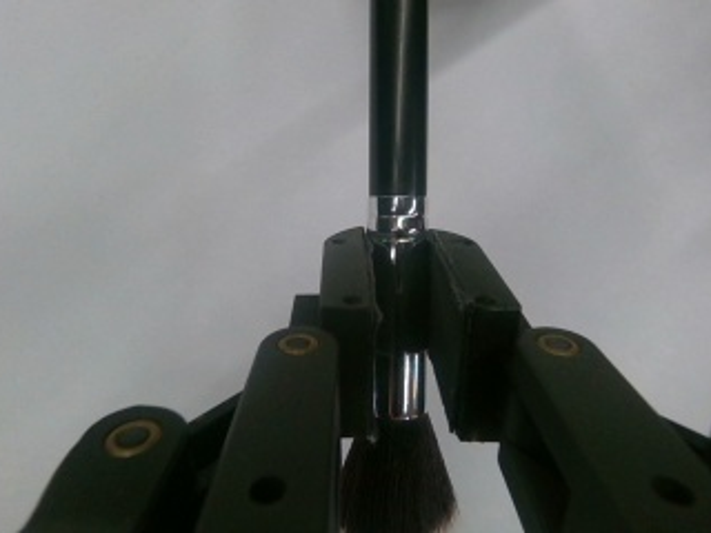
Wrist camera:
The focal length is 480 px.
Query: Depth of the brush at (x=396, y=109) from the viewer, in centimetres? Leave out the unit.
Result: 8.1
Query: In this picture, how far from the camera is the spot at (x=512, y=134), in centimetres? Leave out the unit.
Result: 20.2
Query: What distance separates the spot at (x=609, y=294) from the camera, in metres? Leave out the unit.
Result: 0.210
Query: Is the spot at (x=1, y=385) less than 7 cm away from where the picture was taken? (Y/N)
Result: N
